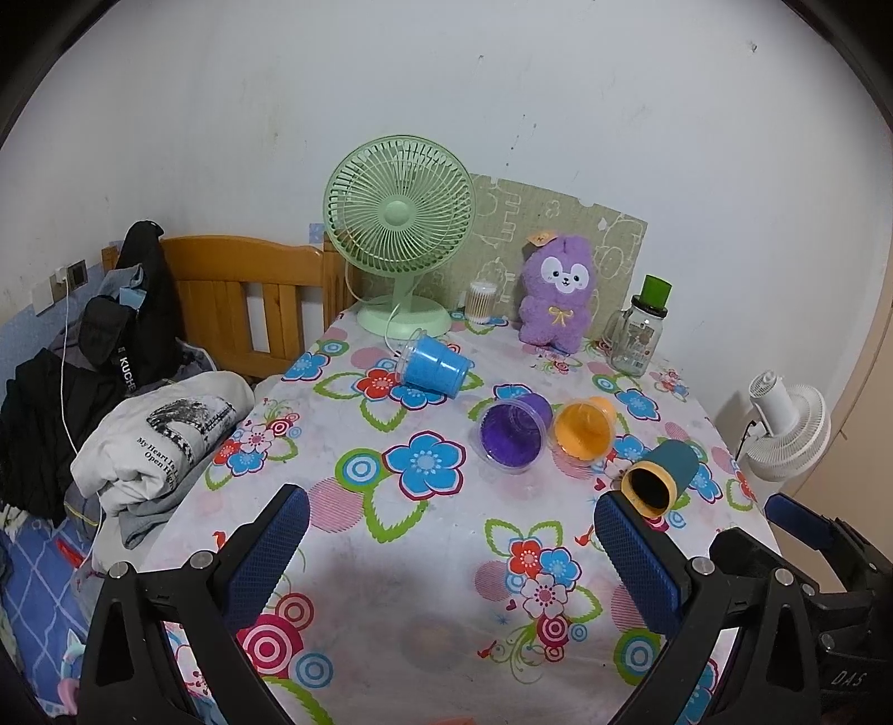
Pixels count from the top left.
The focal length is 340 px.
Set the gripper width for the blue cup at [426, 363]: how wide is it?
Approximately 8.5 cm
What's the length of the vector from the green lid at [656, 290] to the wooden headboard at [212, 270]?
Approximately 95.4 cm
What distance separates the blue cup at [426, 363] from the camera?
Approximately 41.9 cm
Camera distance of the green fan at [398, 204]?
Approximately 40.3 cm
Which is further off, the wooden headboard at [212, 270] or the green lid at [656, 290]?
The wooden headboard
